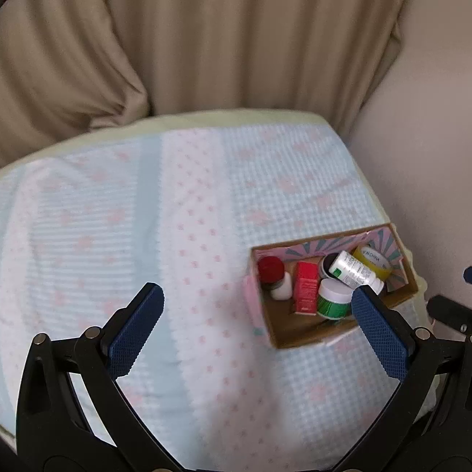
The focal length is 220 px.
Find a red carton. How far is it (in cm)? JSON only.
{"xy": [306, 289], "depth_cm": 39.2}
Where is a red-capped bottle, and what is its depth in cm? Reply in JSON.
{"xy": [271, 271], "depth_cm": 37.6}
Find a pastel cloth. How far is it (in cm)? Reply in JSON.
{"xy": [150, 225], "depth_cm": 45.6}
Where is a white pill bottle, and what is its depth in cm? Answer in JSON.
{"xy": [355, 272], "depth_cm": 36.1}
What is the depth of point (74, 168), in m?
0.492
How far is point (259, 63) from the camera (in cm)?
61.9
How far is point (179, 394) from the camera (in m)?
0.298
